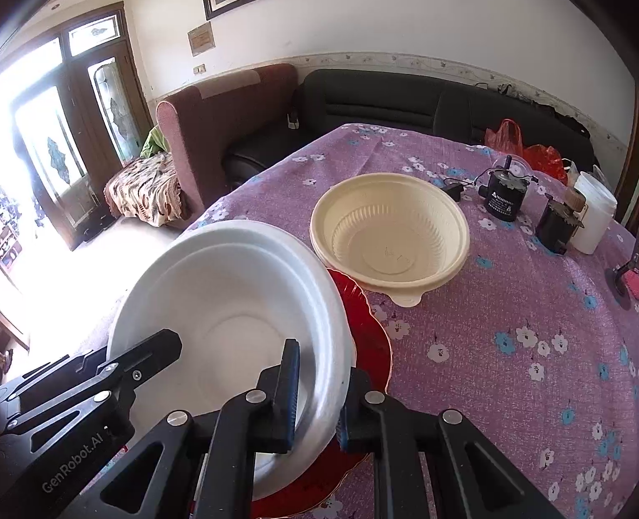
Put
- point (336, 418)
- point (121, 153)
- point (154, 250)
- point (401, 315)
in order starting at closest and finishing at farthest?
1. point (336, 418)
2. point (401, 315)
3. point (154, 250)
4. point (121, 153)

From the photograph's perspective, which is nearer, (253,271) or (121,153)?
(253,271)

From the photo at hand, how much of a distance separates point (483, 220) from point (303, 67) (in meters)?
1.740

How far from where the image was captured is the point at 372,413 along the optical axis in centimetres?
6.8

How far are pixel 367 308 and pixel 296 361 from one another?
0.077m

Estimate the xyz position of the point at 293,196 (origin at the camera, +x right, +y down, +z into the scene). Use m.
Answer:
(-0.036, -0.088, 0.344)

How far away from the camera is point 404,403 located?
15.2 cm

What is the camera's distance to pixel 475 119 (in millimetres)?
966

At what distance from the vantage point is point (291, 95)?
145.5 centimetres

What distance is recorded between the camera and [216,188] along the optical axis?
4.207ft

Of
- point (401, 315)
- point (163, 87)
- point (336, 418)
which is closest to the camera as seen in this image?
point (336, 418)

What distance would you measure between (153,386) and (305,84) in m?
1.664

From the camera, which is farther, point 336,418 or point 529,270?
point 529,270

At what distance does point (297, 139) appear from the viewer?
1298 mm

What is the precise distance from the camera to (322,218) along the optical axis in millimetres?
238

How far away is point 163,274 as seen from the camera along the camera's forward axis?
5.03 inches

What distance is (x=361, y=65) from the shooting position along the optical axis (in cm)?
125.4

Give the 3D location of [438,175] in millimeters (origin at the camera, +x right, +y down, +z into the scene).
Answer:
(198, -142, 378)

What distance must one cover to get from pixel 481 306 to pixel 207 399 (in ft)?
0.772

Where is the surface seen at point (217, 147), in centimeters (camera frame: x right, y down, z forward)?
(-51.8, -59.2, 116.2)

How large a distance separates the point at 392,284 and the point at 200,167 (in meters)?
1.252

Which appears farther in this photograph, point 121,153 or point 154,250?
point 121,153

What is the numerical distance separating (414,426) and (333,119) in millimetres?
1519
